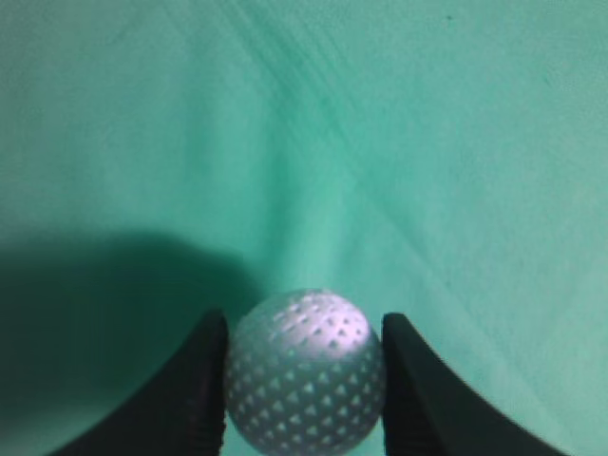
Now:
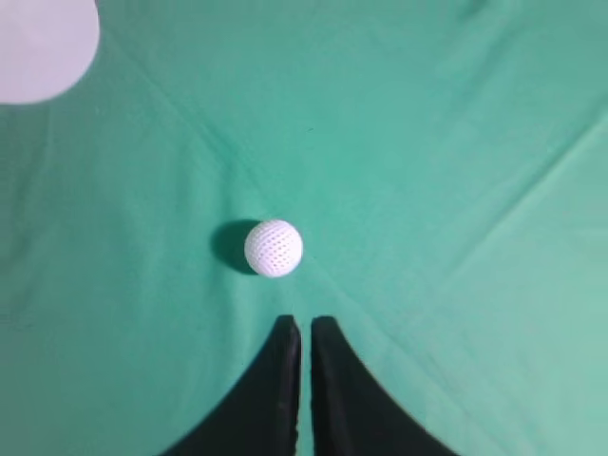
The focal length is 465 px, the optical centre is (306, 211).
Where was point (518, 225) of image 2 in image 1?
out of view
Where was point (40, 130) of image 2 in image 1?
out of view
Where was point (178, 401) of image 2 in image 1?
out of view
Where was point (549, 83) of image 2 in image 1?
out of view
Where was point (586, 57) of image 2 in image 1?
out of view
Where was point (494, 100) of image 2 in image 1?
out of view
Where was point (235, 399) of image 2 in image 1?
on the gripper
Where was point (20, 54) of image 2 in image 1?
out of view
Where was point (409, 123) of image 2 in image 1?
out of view
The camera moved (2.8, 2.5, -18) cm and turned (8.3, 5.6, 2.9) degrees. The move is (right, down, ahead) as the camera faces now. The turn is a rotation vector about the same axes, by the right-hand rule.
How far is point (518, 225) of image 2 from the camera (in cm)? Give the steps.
Same point in image 1: out of view, so can't triangulate
Estimated depth ~ 38.0 cm
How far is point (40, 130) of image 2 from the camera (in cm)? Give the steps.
Same point in image 1: out of view, so can't triangulate
Estimated depth ~ 36.9 cm
